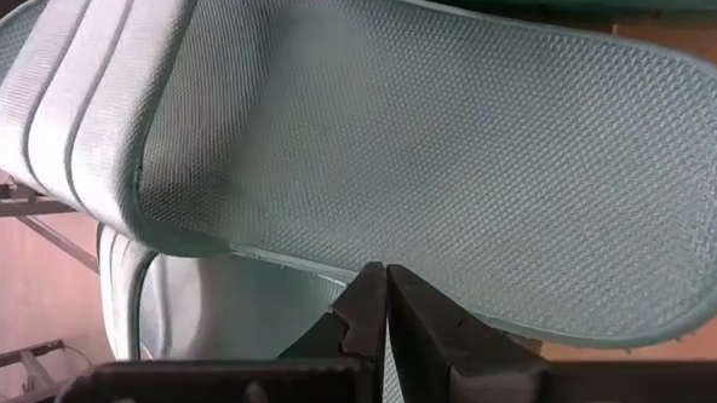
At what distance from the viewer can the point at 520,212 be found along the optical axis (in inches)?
4.28

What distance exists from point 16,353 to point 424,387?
362.4cm

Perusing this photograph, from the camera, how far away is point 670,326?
0.095 meters

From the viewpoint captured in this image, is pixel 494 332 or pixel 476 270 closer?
pixel 494 332

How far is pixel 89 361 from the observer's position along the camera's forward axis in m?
2.361

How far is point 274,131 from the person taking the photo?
13.1cm

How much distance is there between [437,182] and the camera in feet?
0.379

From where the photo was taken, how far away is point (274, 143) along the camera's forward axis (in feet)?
0.428

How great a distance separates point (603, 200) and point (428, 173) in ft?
0.152

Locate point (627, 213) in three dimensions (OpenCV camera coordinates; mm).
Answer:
(69, 3, 101)

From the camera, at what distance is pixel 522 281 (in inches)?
4.22

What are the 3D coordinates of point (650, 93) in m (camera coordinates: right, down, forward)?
(0.073, -0.027, 0.099)

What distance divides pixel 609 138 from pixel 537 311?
49 millimetres

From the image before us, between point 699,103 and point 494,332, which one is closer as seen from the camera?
point 494,332

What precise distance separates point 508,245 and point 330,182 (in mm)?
56

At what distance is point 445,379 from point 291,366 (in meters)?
0.035

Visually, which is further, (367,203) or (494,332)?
(367,203)

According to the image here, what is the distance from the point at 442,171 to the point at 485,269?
1.20 inches

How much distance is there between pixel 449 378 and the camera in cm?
5.8

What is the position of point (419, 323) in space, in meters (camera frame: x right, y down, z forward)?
(0.011, 0.023, 0.072)

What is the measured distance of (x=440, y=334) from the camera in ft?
0.215
